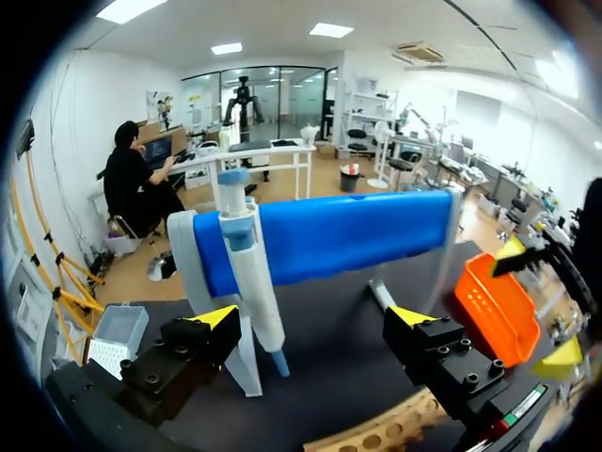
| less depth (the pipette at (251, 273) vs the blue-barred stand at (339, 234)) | pipette |
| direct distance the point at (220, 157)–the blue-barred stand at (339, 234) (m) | 1.49 |
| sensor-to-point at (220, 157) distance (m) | 1.33 |
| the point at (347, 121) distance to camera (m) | 3.89 |
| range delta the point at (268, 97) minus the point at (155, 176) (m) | 3.34 |
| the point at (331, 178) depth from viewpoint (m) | 2.96 |
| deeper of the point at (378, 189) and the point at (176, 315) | point at (378, 189) |
